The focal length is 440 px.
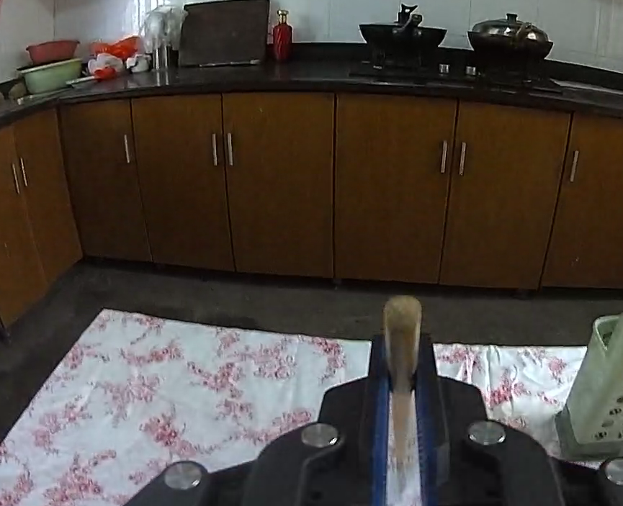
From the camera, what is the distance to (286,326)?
4.832ft

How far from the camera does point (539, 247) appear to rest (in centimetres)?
139.8

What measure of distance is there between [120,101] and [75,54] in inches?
34.13

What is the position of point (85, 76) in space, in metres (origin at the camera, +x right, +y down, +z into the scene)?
(-1.171, -0.843, 1.883)

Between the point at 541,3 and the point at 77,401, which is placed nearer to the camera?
the point at 77,401

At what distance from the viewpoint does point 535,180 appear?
1.29 meters

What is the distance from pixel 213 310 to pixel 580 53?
1847mm

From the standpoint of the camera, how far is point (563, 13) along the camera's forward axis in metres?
1.47

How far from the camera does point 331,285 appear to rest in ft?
5.51

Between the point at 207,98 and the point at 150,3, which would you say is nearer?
the point at 207,98

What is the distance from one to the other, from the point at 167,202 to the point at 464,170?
1.07 metres

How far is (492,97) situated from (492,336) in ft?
2.53

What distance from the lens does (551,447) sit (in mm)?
290

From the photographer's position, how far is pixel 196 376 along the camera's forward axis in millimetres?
392

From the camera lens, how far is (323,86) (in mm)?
1302

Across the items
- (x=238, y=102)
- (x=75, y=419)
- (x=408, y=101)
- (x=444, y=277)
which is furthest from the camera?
(x=444, y=277)

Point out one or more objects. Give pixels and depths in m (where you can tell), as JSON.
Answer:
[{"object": "floral tablecloth", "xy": [173, 405], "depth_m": 0.358}, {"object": "wooden chopstick", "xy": [402, 340]}]

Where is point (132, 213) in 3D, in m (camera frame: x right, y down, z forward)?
(-0.724, -0.150, 1.667)
